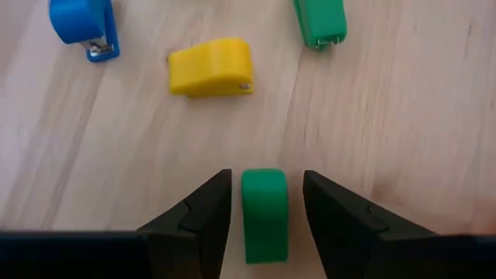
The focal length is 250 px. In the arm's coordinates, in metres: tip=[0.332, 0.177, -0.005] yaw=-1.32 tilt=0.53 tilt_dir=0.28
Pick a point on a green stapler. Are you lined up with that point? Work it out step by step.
Green stapler: pixel (264, 213)
Where the gripper would land: (270, 182)
Gap right in the picture ≈ -0.004 m
Gap up in the picture ≈ -0.011 m
Picture right, in the arm's axes = (cos(yaw), sin(yaw)) = (cos(-1.32), sin(-1.32)) = (0.248, -0.969)
Picture up, in the arm's axes = (-sin(yaw), cos(yaw)) = (0.969, 0.248)
Move = gap right · picture right + gap up · picture up = -0.004 · (0.248, -0.969) + (-0.011) · (0.969, 0.248) = (-0.012, 0.001) m
Target = tip + move = (0.332, 0.177) + (-0.012, 0.001) = (0.320, 0.178) m
Distance to move = √((-0.012)² + 0.001²) = 0.012 m
Lined up (within 0.02 m)? 0.012 < 0.02, so yes
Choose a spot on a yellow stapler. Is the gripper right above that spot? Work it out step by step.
Yellow stapler: pixel (211, 67)
Where the gripper would land: (270, 182)
Gap right in the picture ≈ -0.025 m
Gap up in the picture ≈ 0.047 m
Picture right, in the arm's axes = (cos(yaw), sin(yaw)) = (cos(-1.32), sin(-1.32)) = (0.248, -0.969)
Picture up, in the arm's axes = (-sin(yaw), cos(yaw)) = (0.969, 0.248)
Move = gap right · picture right + gap up · picture up = -0.025 · (0.248, -0.969) + 0.047 · (0.969, 0.248) = (0.039, 0.036) m
Target = tip + move = (0.332, 0.177) + (0.039, 0.036) = (0.371, 0.213) m
Distance to move = √(0.039² + 0.036²) = 0.053 m
Lined up (within 0.02 m)? 0.053 ≥ 0.02, so no
